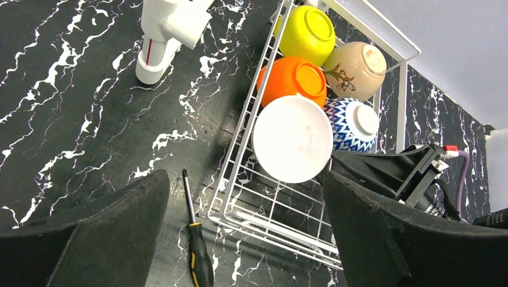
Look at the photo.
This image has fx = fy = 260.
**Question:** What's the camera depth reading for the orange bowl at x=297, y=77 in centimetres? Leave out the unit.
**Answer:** 35.6

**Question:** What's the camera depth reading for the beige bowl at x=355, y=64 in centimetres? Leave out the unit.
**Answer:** 43.0

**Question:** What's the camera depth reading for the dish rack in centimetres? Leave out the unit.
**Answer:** 40.0

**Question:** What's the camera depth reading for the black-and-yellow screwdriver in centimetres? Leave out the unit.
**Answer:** 31.3

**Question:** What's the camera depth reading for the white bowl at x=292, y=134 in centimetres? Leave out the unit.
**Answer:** 34.7

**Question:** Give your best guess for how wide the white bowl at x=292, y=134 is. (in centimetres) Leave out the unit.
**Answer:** 11.1

